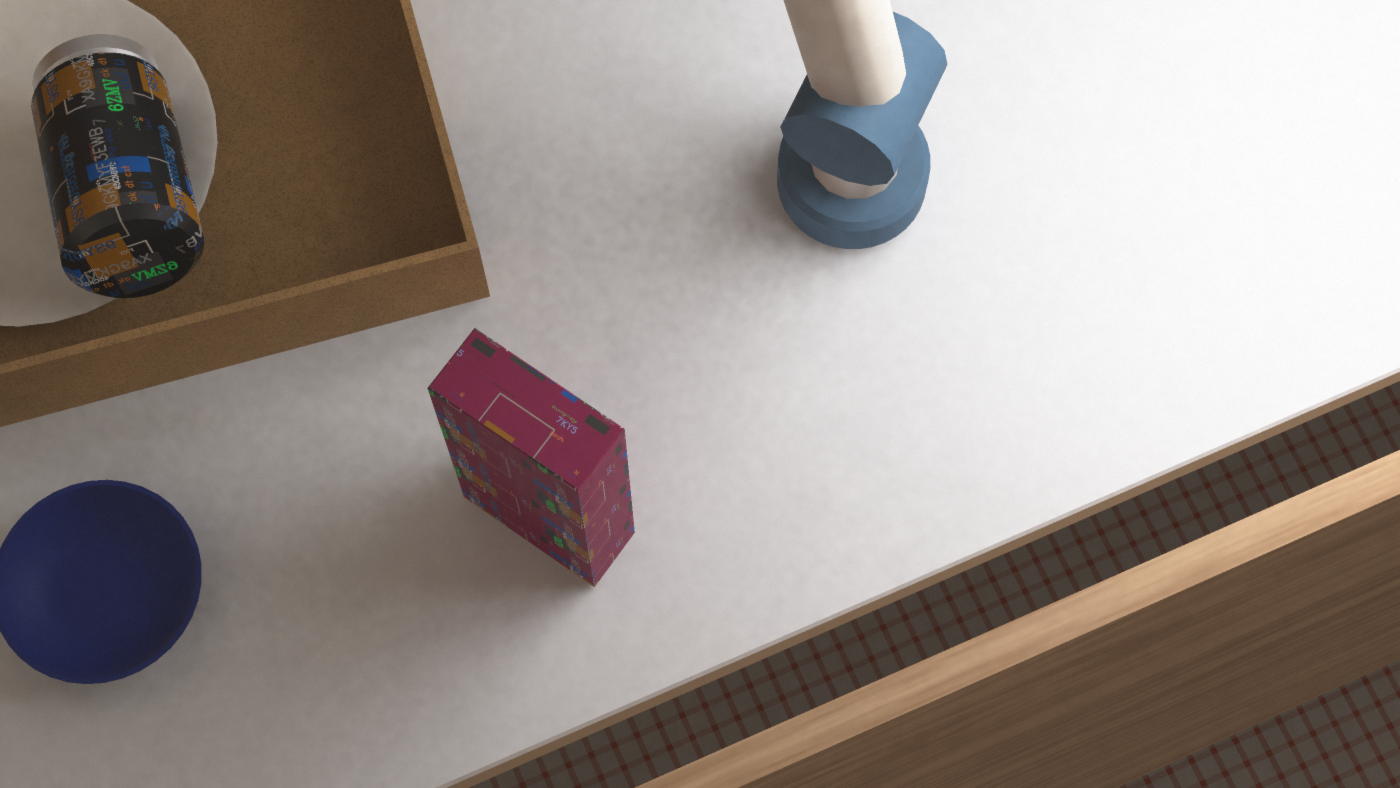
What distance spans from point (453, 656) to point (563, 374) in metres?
0.175

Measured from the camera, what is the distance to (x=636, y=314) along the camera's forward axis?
136.6 centimetres

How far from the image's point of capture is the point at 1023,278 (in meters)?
1.373

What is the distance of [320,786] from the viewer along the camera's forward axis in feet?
4.190

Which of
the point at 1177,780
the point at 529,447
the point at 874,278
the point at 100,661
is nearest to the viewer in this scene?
the point at 529,447

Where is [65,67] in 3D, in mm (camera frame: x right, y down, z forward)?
(-358, -184, 1324)

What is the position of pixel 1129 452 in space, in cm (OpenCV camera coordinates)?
(24.5, 3.3, 133.9)

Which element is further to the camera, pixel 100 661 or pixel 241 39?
pixel 241 39

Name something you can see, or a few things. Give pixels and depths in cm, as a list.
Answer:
- box [535, 456]: 113.8 cm
- bowl [97, 581]: 131.0 cm

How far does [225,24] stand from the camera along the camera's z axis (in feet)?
4.669

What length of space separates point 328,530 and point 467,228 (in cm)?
18.8

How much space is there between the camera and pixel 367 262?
137.3 centimetres

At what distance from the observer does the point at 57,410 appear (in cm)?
134.4

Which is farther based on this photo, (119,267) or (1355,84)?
(1355,84)

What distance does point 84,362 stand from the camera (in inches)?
50.86

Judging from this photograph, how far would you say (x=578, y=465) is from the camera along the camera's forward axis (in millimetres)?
1136

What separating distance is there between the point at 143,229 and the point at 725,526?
36.0 cm

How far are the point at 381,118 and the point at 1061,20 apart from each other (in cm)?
41.6
